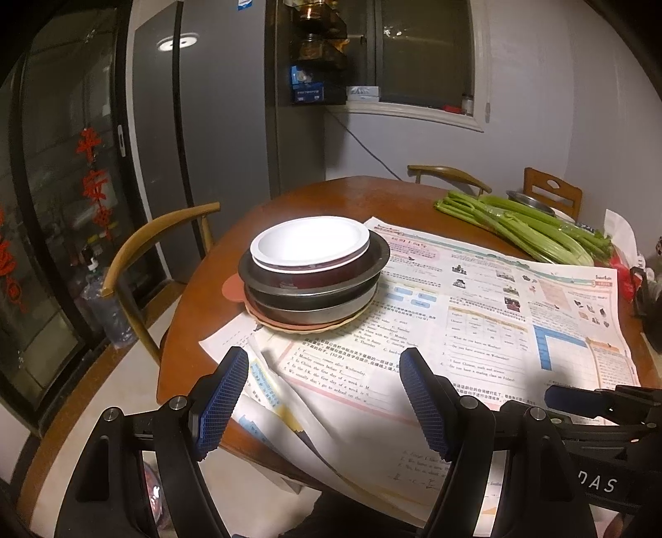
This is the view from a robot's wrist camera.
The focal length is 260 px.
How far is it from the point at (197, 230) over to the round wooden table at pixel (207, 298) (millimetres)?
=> Around 1156 millimetres
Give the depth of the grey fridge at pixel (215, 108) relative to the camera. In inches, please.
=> Around 31.4 inches
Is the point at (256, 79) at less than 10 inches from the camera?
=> No
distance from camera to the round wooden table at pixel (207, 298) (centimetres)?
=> Around 29.0 centimetres
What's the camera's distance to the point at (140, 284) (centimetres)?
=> Around 140.9 centimetres
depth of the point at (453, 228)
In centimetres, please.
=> Around 47.8 centimetres
